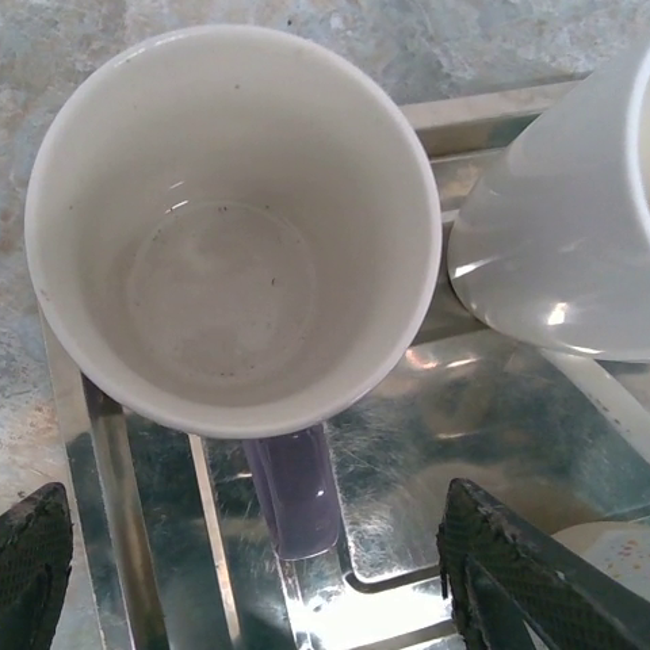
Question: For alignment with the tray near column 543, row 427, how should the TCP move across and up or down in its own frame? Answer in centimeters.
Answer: right by 11.3 cm and down by 5.5 cm

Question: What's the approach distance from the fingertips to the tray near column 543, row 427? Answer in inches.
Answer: 3.7 in

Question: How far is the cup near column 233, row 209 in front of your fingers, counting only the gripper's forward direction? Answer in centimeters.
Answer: 12.1 cm

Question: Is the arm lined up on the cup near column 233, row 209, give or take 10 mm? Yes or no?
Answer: no

